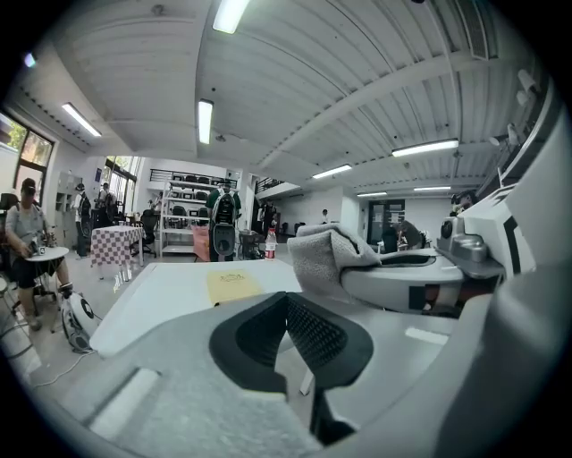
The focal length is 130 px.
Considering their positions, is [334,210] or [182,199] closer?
[182,199]

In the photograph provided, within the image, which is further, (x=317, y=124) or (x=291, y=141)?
(x=291, y=141)

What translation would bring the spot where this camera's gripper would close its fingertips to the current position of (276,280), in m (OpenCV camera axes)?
(-0.054, 0.209, 0.522)

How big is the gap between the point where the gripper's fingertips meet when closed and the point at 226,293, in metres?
0.380

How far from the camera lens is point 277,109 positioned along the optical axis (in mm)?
1893

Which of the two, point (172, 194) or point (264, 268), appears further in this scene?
point (172, 194)

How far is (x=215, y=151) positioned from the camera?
3344mm

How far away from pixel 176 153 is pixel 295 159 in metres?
3.567

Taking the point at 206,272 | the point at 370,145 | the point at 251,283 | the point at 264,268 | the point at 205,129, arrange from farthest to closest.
1. the point at 370,145
2. the point at 205,129
3. the point at 264,268
4. the point at 206,272
5. the point at 251,283

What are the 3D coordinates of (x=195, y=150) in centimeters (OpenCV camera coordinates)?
(-242.3, -203.9, 291.8)

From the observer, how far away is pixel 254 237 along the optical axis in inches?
165.44

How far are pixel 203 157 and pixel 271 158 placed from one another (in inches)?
83.08

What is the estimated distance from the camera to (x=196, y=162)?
3386 millimetres

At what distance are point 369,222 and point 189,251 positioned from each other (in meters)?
7.500

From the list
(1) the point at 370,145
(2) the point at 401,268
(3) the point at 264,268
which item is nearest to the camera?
(2) the point at 401,268

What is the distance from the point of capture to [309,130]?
2.277 meters

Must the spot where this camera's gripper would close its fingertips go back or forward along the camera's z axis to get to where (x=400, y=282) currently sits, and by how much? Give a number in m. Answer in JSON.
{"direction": "back", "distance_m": 0.036}

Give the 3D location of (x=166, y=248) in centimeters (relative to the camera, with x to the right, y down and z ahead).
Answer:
(-322.9, 57.7, 292.5)

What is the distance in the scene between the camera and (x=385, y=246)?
2.596 m

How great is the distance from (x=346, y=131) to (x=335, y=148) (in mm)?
731

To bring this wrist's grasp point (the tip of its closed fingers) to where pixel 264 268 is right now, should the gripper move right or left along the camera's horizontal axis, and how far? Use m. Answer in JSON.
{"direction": "left", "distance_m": 0.139}

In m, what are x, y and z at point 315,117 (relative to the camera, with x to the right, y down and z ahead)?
(0.542, -1.992, 2.029)

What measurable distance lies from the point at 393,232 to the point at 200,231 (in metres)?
4.311

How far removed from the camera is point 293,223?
675.8 centimetres

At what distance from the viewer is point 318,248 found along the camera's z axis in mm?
131

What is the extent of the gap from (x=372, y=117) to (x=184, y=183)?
4.394 meters

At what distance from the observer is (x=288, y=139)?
9.080ft
